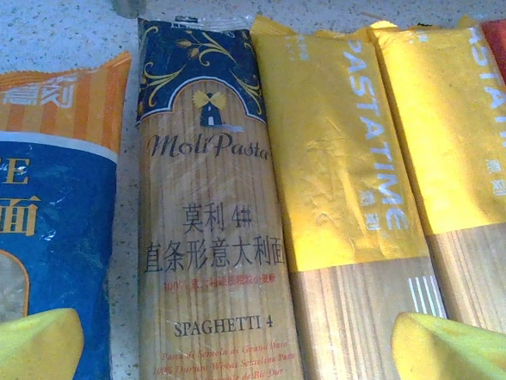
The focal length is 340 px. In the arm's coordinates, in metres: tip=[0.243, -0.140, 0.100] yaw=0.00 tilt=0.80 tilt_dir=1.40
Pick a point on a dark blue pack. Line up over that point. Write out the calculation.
Dark blue pack: at (209, 258)
Spot straight below the gripper: (213, 323)
Gap right in the picture ≈ -0.002 m
Gap up in the picture ≈ 0.029 m
Picture right, in the arm's axes = (cos(yaw), sin(yaw)) = (cos(0.00), sin(0.00)) = (1.000, 0.000)
Picture up, in the arm's axes = (-sin(yaw), cos(yaw)) = (0.000, 1.000)
Move = gap right · picture right + gap up · picture up = -0.002 · (1.000, 0.000) + 0.029 · (0.000, 1.000) = (-0.002, 0.029) m
Target = tip + move = (0.243, -0.140) + (-0.002, 0.029) = (0.241, -0.111) m
Distance to move = √((-0.002)² + 0.029²) = 0.029 m
Already lined up (within 0.02 m)? 0.029 ≥ 0.02, so no
